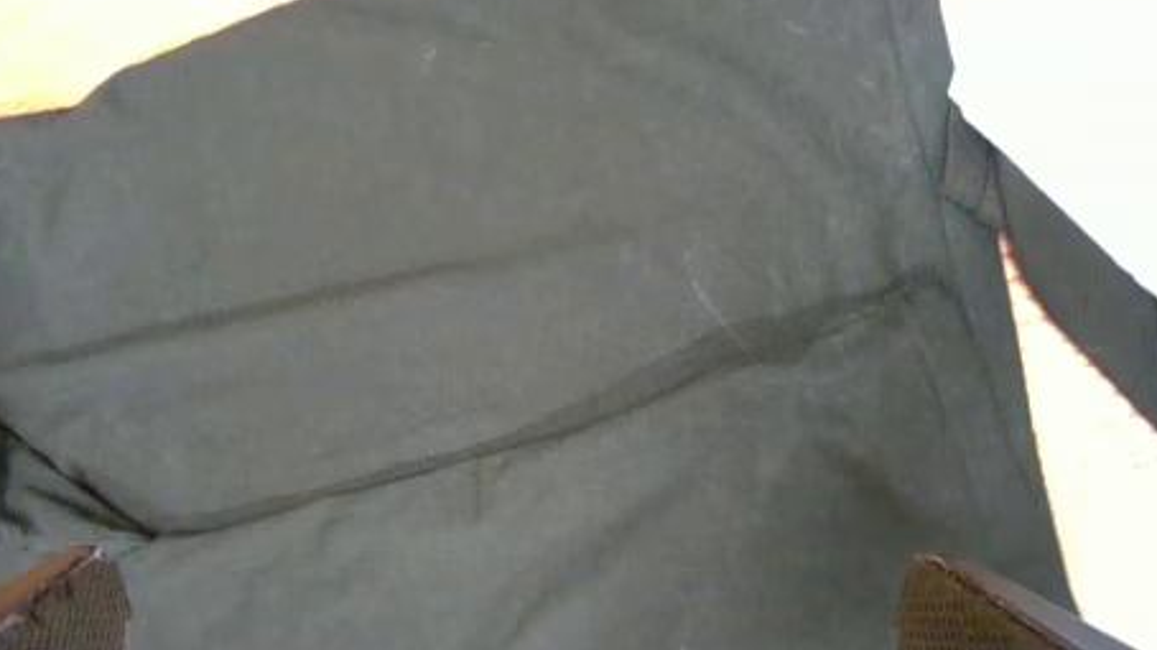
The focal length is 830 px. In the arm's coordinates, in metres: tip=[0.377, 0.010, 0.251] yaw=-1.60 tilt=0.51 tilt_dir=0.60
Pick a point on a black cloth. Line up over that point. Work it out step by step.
Black cloth: pixel (457, 322)
Where the gripper would land: (709, 365)
Error right in the picture ≈ -0.113 m
Error up in the picture ≈ 0.015 m
Picture right, in the arm's axes = (cos(yaw), sin(yaw)) = (cos(-1.60), sin(-1.60)) = (-0.029, -1.000)
Picture up, in the arm's axes = (-sin(yaw), cos(yaw)) = (1.000, -0.029)
Move = error right · picture right + error up · picture up = -0.113 · (-0.029, -1.000) + 0.015 · (1.000, -0.029) = (0.018, 0.113) m
Goal = tip + move = (0.377, 0.010) + (0.018, 0.113) = (0.395, 0.123) m
Distance to move = √(0.018² + 0.113²) = 0.114 m
Lined up before the move (within 0.02 m)? 0.114 ≥ 0.02, so no
